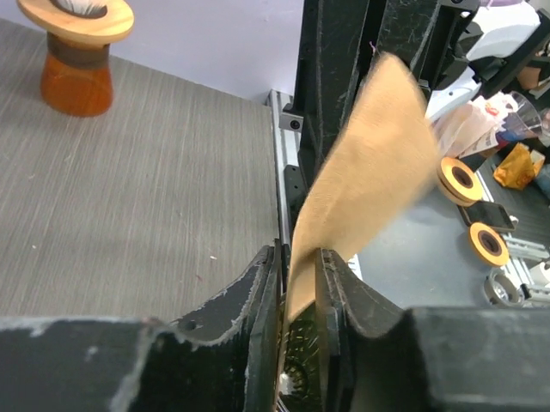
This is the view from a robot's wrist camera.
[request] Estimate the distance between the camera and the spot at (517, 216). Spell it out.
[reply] one hundred four inches
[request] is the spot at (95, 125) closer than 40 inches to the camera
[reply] yep
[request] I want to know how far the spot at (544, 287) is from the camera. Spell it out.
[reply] twenty-eight inches
